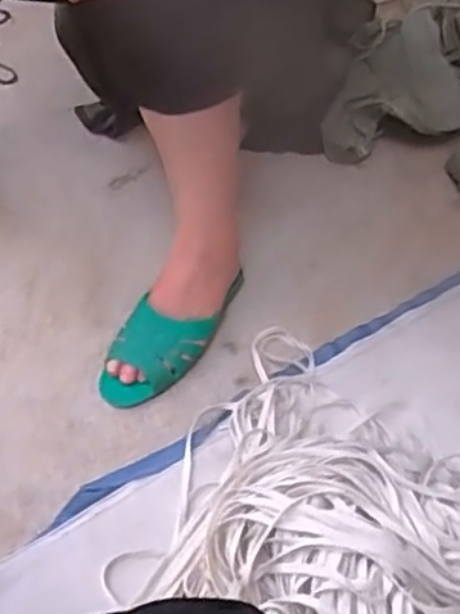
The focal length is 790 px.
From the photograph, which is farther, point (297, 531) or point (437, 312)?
point (437, 312)

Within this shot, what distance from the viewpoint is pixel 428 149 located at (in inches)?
45.65

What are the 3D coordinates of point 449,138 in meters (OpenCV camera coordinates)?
(0.328, -0.254, 1.165)

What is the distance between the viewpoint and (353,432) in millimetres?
860

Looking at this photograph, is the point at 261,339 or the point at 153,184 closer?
the point at 261,339

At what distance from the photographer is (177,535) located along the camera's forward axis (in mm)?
800

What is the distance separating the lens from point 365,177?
45.11 inches

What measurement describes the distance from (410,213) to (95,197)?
0.447m

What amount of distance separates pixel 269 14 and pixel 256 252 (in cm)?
33.2

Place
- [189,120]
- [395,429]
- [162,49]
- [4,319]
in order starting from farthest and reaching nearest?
[162,49]
[4,319]
[395,429]
[189,120]

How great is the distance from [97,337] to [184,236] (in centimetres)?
16.3

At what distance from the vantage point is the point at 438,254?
1090mm

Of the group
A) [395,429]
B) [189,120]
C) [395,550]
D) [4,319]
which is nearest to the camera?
[395,550]

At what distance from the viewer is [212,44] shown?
3.474 feet

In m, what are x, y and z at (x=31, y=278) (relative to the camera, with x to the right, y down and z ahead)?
(-0.250, -0.038, 1.007)

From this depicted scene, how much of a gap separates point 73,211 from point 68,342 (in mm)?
231

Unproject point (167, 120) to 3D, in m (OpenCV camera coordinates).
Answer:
(-0.063, -0.189, 0.788)

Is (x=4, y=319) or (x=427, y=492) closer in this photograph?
(x=427, y=492)

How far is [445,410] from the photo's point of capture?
2.917 feet

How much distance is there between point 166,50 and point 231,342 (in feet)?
1.381

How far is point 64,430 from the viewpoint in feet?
2.896

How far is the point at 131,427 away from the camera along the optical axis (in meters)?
0.884

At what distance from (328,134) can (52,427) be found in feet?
1.893
